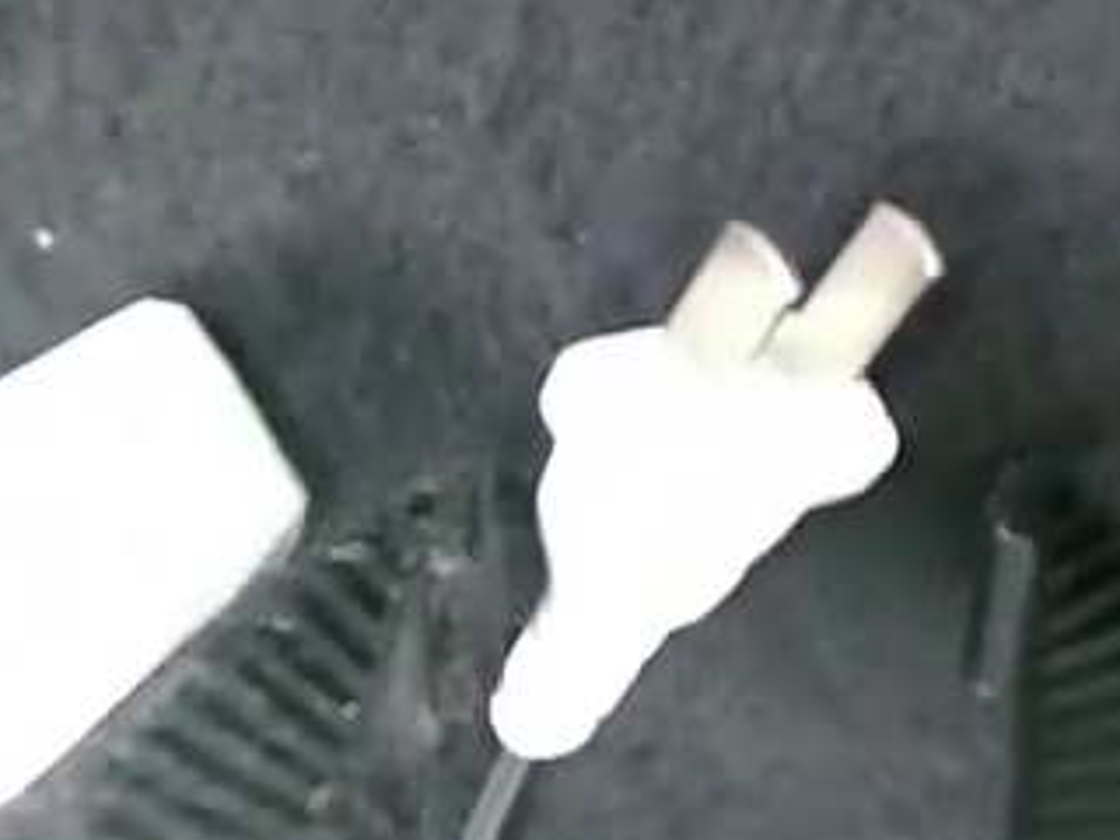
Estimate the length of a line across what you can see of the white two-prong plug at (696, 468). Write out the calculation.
Actual size ≈ 2.0 cm
Edges: (581, 340), (769, 548)
Size in the image = √((769 - 581)² + (548 - 340)²) = 280 px
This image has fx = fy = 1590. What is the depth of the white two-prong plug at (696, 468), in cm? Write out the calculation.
Distance = focal length · actual size / size in the image = 1590 · 2.0 / 280 = 11.4 cm
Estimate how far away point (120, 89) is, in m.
0.109
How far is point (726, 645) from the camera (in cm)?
12.8
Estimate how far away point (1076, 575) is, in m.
0.109
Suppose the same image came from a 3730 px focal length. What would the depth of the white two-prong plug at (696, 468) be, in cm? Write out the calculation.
Distance = focal length · actual size / size in the image = 3730 · 2.0 / 280 = 26.6 cm
